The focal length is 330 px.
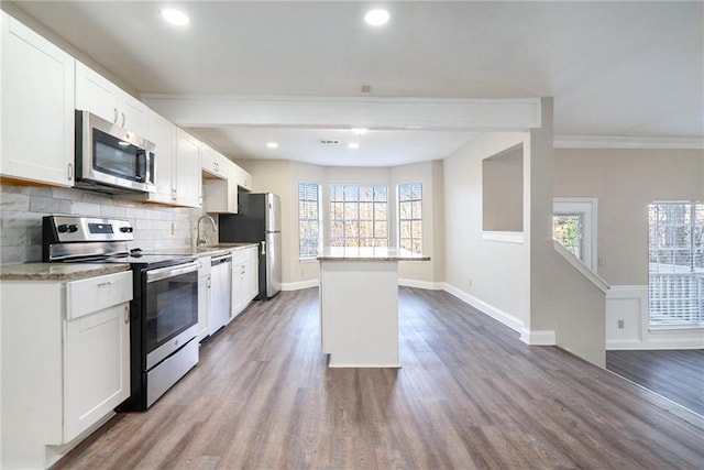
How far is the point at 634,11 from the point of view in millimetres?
2043

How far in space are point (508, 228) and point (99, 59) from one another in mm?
5082

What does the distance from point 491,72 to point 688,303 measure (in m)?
5.25

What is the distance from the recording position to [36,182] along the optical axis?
178 cm

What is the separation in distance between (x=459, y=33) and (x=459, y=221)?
381cm

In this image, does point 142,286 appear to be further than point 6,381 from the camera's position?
Yes

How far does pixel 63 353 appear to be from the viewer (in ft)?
5.26

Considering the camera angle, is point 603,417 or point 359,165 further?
point 359,165

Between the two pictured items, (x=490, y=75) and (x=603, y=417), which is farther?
(x=490, y=75)

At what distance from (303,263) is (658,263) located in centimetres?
588

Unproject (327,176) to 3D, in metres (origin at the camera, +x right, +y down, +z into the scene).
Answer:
(-0.53, -1.25, 7.06)

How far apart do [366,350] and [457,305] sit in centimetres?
270

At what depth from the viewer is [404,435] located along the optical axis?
188 cm

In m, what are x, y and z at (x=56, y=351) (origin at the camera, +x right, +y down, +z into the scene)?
(-1.43, 0.56, 1.59)

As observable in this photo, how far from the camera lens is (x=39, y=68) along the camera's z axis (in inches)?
68.1

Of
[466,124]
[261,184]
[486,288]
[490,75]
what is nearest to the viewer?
[490,75]

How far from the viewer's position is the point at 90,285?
68.0 inches

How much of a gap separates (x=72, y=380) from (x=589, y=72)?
424 centimetres

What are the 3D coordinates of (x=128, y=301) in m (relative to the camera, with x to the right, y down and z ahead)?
(-1.38, 0.41, 2.02)

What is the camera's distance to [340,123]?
3.37 m

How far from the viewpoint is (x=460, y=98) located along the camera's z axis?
335 cm

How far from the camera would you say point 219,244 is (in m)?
4.63

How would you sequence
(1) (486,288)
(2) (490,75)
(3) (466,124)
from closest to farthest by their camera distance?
1. (2) (490,75)
2. (3) (466,124)
3. (1) (486,288)
